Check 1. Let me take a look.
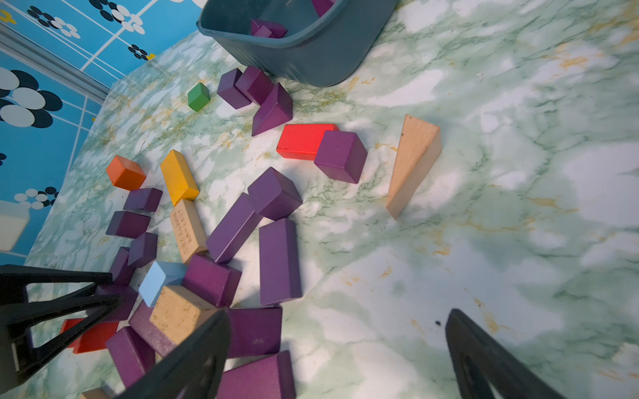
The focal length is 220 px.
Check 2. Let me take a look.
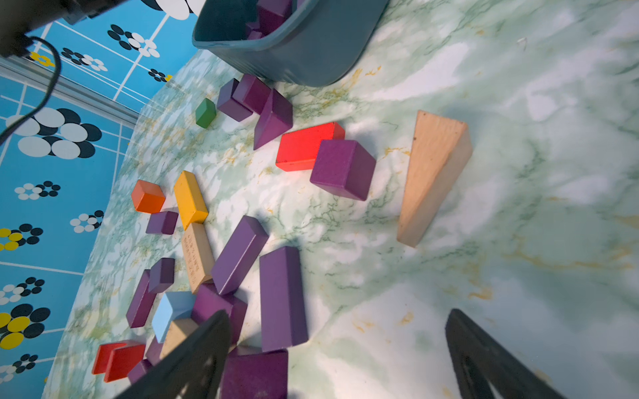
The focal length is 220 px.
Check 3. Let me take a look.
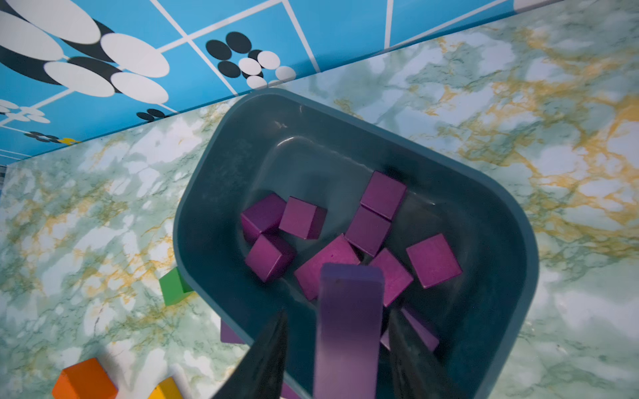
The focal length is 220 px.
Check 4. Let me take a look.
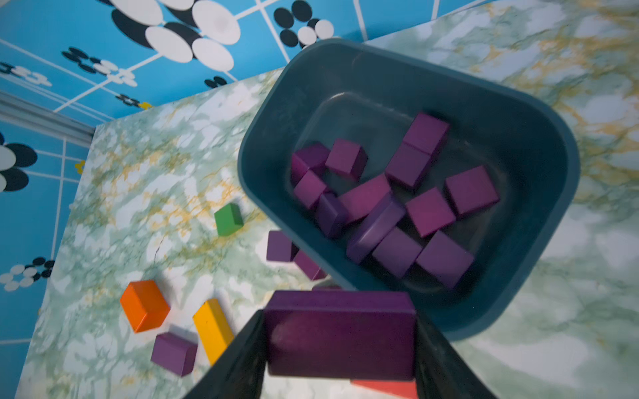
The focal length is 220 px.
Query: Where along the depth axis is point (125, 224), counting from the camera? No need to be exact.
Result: roughly 37cm
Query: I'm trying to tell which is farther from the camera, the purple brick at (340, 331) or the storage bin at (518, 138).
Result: the storage bin
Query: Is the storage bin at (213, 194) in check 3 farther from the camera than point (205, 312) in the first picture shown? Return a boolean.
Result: true
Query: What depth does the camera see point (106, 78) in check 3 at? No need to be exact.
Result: roughly 26cm
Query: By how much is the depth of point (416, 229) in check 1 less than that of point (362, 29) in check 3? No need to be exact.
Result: 7cm
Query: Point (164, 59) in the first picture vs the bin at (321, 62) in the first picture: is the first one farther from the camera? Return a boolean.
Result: true
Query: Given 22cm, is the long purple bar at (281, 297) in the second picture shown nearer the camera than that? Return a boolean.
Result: true
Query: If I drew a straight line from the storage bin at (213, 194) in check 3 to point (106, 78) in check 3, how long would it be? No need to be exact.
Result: roughly 20cm
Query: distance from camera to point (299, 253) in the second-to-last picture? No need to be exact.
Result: roughly 22cm
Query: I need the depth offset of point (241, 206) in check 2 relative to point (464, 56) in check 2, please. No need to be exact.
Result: roughly 9cm
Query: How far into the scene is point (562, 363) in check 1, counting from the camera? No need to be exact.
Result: roughly 11cm
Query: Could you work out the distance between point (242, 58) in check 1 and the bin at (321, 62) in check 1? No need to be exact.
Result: roughly 14cm
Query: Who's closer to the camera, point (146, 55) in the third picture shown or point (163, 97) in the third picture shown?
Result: point (146, 55) in the third picture shown
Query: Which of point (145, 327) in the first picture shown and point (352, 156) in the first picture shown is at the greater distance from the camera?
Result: point (145, 327) in the first picture shown
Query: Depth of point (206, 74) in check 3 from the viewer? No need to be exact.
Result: roughly 27cm
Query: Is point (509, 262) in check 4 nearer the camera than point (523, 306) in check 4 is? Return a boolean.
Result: true
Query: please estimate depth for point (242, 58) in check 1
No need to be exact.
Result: roughly 28cm
